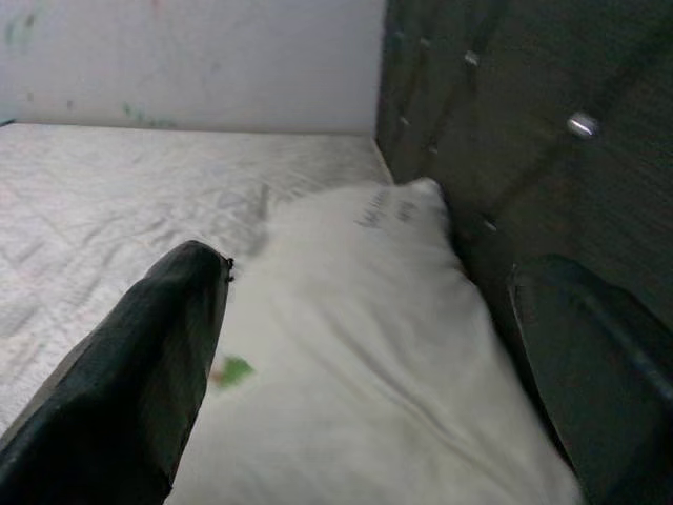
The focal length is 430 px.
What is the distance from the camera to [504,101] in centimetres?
50.8

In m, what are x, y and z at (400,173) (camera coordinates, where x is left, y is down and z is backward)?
(-0.152, -0.181, -1.041)

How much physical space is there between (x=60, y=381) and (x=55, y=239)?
2.931 feet

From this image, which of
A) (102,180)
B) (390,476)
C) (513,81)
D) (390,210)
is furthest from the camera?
(102,180)

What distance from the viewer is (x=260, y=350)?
397 mm

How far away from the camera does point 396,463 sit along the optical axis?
30.3 cm

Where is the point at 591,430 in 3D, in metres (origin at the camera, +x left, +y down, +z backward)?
(-0.044, 0.032, -0.074)

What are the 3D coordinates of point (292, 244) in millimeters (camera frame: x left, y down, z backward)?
(56, -4, -534)

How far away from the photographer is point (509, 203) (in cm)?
49.2

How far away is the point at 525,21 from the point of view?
46.1 cm

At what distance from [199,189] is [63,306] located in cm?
45.2

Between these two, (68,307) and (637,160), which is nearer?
(637,160)

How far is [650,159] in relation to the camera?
0.959 ft

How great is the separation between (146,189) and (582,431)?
3.498 feet

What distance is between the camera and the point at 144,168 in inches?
44.25

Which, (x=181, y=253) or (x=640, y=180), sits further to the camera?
(x=640, y=180)

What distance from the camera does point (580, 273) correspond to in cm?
8.3

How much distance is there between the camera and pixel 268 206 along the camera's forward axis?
959 millimetres

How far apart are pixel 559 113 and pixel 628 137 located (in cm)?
9.4

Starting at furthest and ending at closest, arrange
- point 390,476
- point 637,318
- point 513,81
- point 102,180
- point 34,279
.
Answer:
point 102,180
point 34,279
point 513,81
point 390,476
point 637,318

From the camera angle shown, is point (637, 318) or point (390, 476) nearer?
point (637, 318)

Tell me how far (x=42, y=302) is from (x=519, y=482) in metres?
0.67
